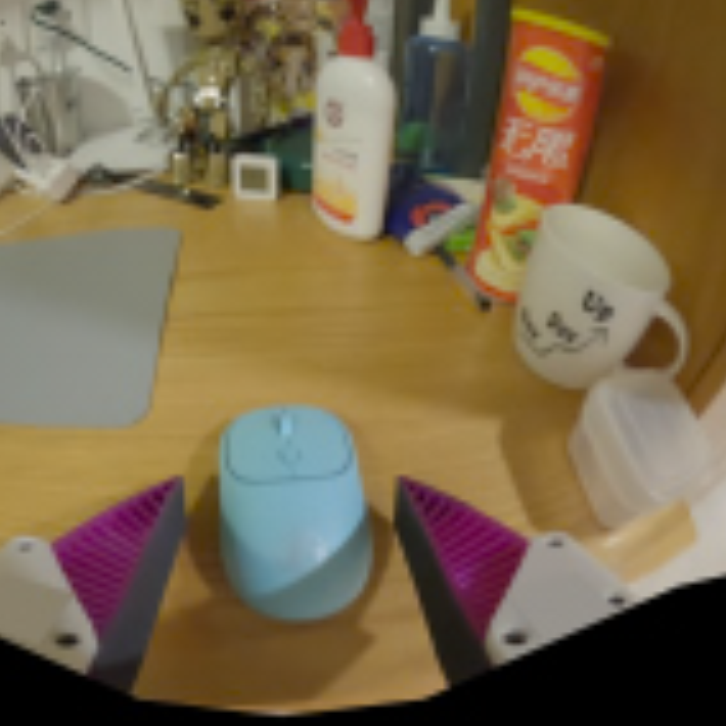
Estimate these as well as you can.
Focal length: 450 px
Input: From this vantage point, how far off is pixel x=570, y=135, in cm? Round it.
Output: Approximately 23 centimetres.
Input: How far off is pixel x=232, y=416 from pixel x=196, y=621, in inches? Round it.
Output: approx 4 inches
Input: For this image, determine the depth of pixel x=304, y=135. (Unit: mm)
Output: I'd say 453 millimetres.
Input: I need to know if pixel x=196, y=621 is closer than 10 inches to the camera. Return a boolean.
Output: True
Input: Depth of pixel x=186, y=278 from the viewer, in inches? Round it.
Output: 12 inches, roughly.
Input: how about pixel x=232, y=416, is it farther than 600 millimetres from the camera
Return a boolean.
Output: False
